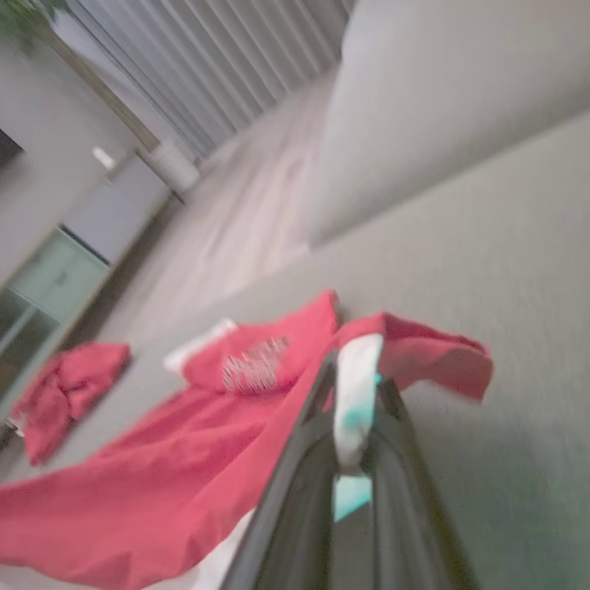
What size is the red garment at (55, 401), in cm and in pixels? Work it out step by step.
Real span ≈ 16.8 cm
Edge pixels: (24, 438), (106, 343)
Apparent span = √((106 − 24)² + (438 − 343)²) = 125 px
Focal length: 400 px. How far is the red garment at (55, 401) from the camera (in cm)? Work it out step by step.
Distance from the camera = focal length × real span / apparent span = 400 × 16.8 / 125 = 53.8 cm
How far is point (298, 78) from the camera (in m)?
3.371
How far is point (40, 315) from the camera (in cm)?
198.3
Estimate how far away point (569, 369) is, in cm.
20.7
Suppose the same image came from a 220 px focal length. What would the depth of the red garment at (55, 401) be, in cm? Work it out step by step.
Distance from the camera = focal length × real span / apparent span = 220 × 16.8 / 125 = 29.6 cm
